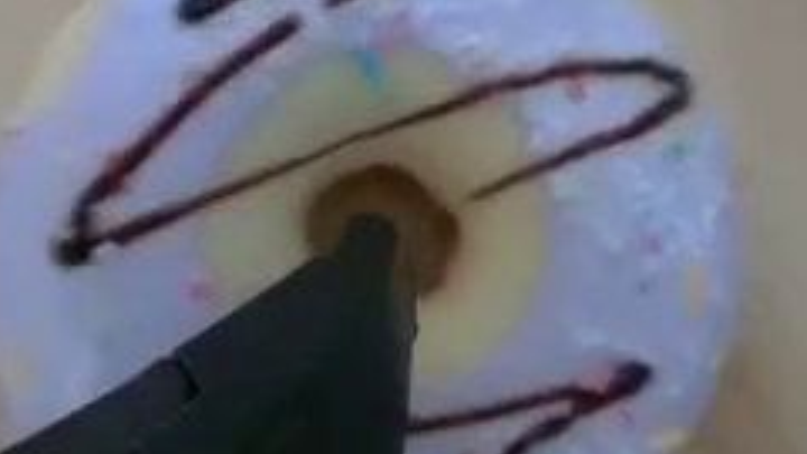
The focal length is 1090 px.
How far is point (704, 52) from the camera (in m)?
0.15
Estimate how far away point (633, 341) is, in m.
0.12
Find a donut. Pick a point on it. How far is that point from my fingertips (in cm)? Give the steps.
Where the fingertips would meet: pixel (664, 257), depth ≈ 10.9 cm
Donut: pixel (364, 45), depth ≈ 11.9 cm
Ahead = object depth - fingertip depth = 11.9 - 10.9 = 1.0 cm
Right of the fingertips ≈ -3.2 cm
Down from the fingertips ≈ -2.1 cm
Straight-line distance = sqrt(ahead^2 + right^2 + down^2) = sqrt(1.0^2 + (-3.2)^2 + (-2.1)^2) = 4.0 cm
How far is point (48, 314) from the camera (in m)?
0.11
